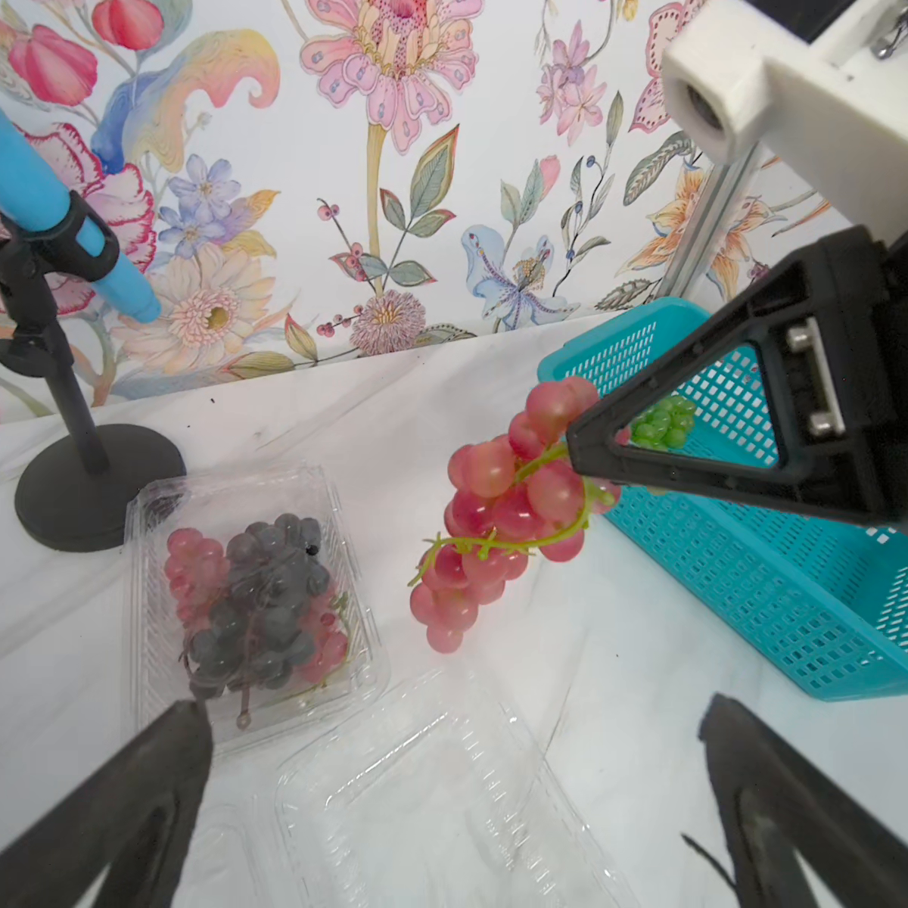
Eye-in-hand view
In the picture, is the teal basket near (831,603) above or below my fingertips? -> The teal basket near (831,603) appears above the fingertips in the picture.
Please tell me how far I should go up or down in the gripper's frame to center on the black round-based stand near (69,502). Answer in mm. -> The gripper's vertical error to the black round-based stand near (69,502), expressed in its own frame, is 114 mm down.
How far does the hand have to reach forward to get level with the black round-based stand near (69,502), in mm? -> Still 247 mm.
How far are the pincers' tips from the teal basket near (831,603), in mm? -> The fingertips are 319 mm from the teal basket near (831,603).
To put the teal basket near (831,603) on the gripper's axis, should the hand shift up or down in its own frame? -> In the gripper's own frame, pointing straight at the teal basket near (831,603) requires the gripper to move down.
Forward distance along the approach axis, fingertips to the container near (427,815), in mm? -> Close to 108 mm.
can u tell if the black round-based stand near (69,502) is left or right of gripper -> Left, judging by the image.
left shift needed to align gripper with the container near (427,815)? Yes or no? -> yes
